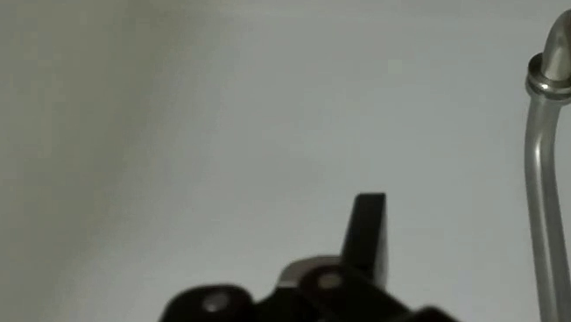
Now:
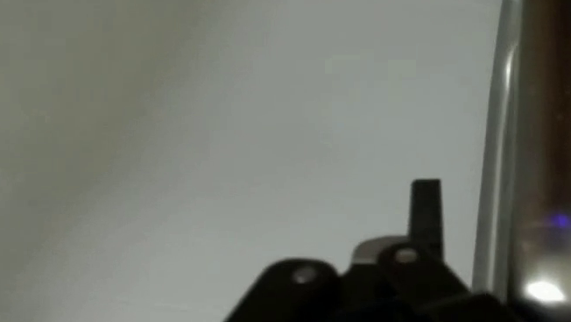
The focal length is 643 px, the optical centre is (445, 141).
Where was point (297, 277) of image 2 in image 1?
on the gripper
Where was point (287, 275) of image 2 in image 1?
on the gripper
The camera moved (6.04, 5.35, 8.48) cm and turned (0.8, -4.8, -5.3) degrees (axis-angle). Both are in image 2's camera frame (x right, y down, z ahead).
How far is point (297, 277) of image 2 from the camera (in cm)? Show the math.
Match in image 1: it moves with the camera, so can't triangulate
Estimated depth: about 11.4 cm
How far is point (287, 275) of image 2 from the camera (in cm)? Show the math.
Match in image 1: it moves with the camera, so can't triangulate
Estimated depth: about 11.5 cm
